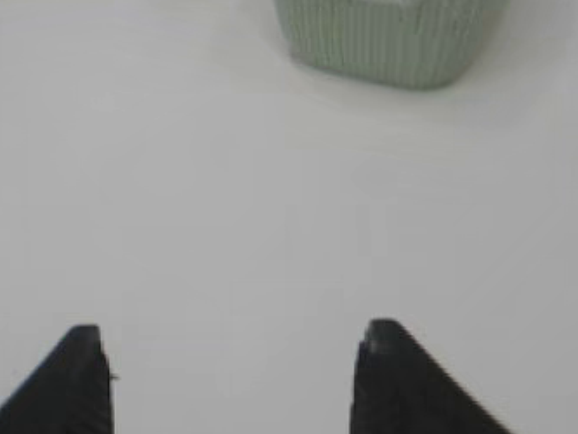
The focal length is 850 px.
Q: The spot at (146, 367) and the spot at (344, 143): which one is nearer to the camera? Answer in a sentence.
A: Depth-wise, of the spot at (146, 367) and the spot at (344, 143), the nearer is the spot at (146, 367).
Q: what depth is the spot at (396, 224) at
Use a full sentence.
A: The distance from the camera to the spot at (396, 224) comes out to 48.1 centimetres.
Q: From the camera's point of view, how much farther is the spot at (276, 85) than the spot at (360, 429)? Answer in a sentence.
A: The front-to-back separation from the spot at (360, 429) back to the spot at (276, 85) is 44.9 centimetres.
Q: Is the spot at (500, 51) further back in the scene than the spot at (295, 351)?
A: yes
